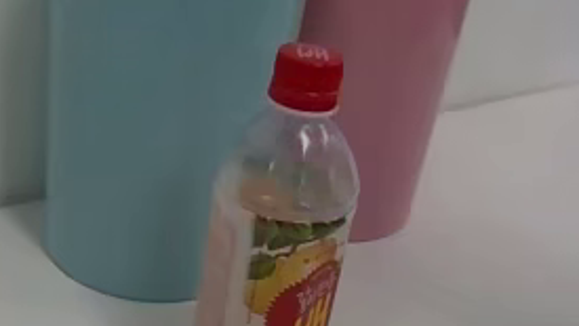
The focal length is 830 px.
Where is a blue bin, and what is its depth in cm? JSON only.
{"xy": [167, 97], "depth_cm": 46.6}
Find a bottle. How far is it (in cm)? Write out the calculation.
Location: (272, 266)
Edges: (208, 236), (341, 266)
Apparent size = sqrt((341 - 208)^2 + (266 - 236)^2) = 136 px
True size: about 6.6 cm
Depth = focal length * true size / apparent size = 830 * 6.6 / 136 = 40.3 cm
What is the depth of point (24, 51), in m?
0.570
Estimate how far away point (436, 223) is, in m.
0.676
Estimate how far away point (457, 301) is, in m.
0.576
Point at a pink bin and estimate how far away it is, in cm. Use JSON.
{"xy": [390, 64], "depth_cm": 56.7}
